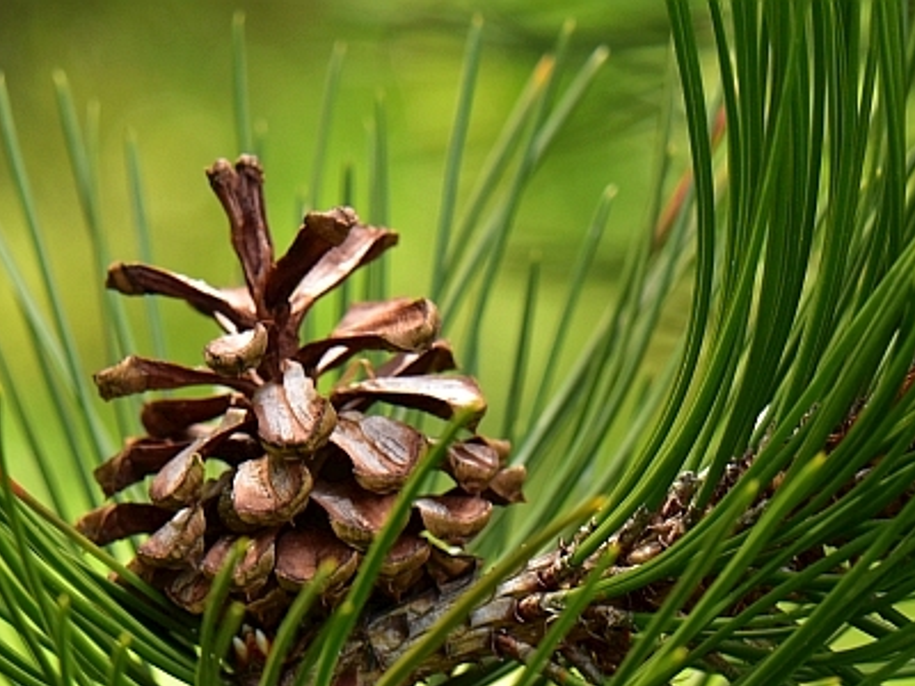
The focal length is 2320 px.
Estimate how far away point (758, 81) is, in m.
0.273
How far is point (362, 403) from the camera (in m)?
0.330
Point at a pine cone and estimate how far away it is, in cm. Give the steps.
Location: (293, 426)
Endpoints: (248, 156), (325, 600)
Span in pixels = sqrt((325 - 248)**2 + (600 - 156)**2) = 451 px
Real span ~ 6.2 cm
Distance = focal length * real span / span in pixels = 2320 * 6.2 / 451 = 31.9 cm
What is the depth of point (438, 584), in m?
0.323
